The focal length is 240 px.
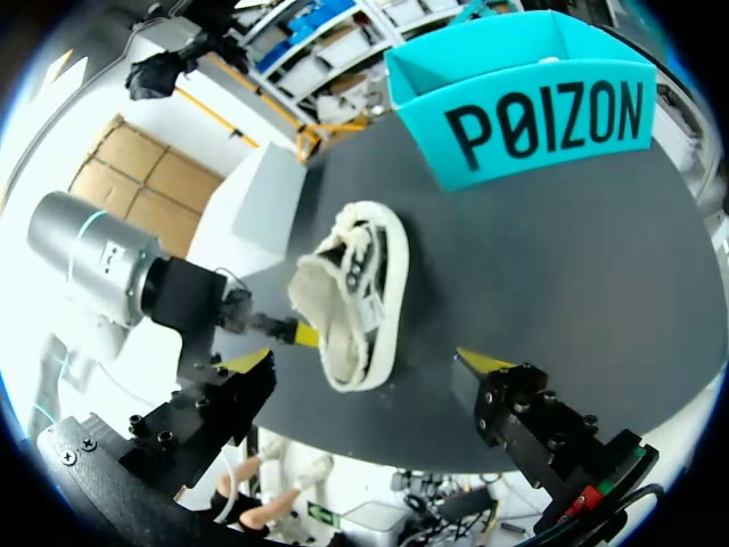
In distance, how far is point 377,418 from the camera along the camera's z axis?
0.858 feet

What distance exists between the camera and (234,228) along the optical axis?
41.2cm

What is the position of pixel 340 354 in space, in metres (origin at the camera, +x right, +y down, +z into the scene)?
(-0.031, 0.105, 0.285)

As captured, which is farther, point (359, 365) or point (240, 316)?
point (359, 365)

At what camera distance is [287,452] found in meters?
1.174

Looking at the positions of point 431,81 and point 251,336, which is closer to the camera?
point 431,81

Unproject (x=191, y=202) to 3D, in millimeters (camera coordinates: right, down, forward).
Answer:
(-1157, -452, 1267)

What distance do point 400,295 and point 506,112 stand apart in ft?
0.853

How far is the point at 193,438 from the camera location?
42 millimetres

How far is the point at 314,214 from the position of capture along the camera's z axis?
1.656 feet

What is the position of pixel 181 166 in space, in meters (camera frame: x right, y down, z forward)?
(-1.277, -0.717, 1.208)

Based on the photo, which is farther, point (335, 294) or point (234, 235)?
point (234, 235)

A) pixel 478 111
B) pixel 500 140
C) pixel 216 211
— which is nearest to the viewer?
pixel 478 111

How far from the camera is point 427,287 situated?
0.294 m

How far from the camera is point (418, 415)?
0.236 metres

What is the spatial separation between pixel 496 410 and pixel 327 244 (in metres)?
0.274

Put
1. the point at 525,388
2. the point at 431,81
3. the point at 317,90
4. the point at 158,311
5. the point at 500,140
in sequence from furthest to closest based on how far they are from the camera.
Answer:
the point at 317,90
the point at 431,81
the point at 500,140
the point at 158,311
the point at 525,388

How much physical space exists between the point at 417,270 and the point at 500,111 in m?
0.226

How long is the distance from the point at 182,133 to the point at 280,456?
7.922 feet

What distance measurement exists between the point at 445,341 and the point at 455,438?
115 mm

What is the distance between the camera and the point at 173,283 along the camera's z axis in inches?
6.43

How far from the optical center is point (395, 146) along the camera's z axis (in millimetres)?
438

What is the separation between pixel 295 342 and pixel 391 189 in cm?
29.1
